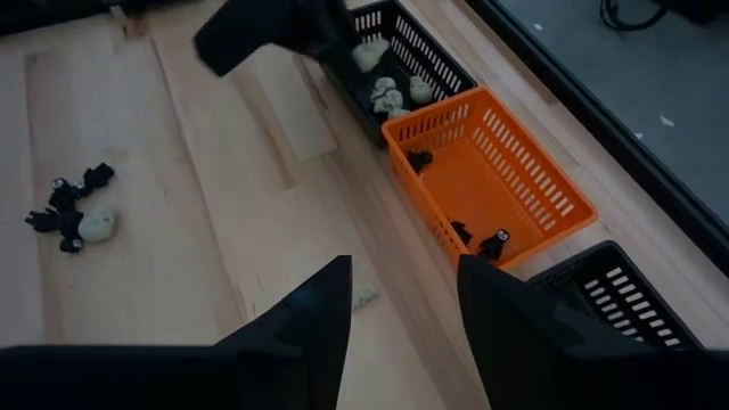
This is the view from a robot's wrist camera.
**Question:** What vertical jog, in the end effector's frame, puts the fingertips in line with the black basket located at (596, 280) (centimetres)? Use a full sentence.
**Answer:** The up/down move of the end effector in its own frame that lines it up with the black basket located at (596, 280) is 10.1 cm down.

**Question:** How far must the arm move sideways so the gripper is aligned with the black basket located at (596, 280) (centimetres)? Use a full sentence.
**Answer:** The left/right gap between the gripper fingers and the black basket located at (596, 280) measures 17.1 cm to the right.

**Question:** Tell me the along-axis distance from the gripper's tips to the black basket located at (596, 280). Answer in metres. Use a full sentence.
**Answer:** The axial distance from the jaws to the black basket located at (596, 280) is 0.158 m.

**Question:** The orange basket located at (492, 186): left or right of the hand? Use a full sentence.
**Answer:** Relative to the gripper, the orange basket located at (492, 186) is on the right.

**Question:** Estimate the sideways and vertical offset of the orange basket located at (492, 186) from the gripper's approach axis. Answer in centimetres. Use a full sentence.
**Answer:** In the gripper's own frame, pointing the fingers straight at the orange basket located at (492, 186) calls for a shift of 11.0 cm to the right and 5.0 cm down.

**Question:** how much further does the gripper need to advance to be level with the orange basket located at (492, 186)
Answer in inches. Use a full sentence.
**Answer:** The along-axis distance from the fingertips to the orange basket located at (492, 186) works out to 9.7 in.

